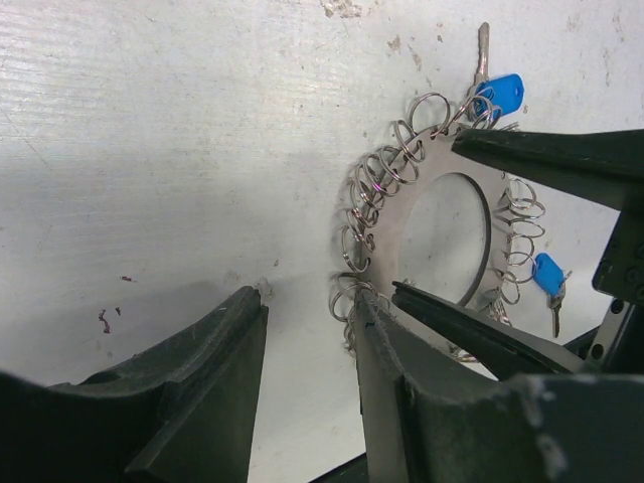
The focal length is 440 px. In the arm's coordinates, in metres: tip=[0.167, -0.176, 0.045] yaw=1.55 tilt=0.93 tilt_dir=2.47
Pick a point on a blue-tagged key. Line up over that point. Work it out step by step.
Blue-tagged key: at (547, 271)
Spot straight below the gripper: (251, 273)
Error right in the picture ≈ 0.250 m
Error up in the picture ≈ -0.036 m
Picture right, in the arm's axes = (cos(yaw), sin(yaw)) = (cos(1.55), sin(1.55)) = (0.021, 1.000)
Picture up, in the arm's axes = (-sin(yaw), cos(yaw)) = (-1.000, 0.021)
Move = error right × picture right + error up × picture up = 0.250 × (0.021, 1.000) + (-0.036) × (-1.000, 0.021) = (0.041, 0.249) m
New position = tip + move = (0.167, -0.176) + (0.041, 0.249) = (0.208, 0.073) m
Length of the move = √(0.041² + 0.249²) = 0.252 m
Lined up before the move (within 0.02 m)? 0.252 ≥ 0.02, so no
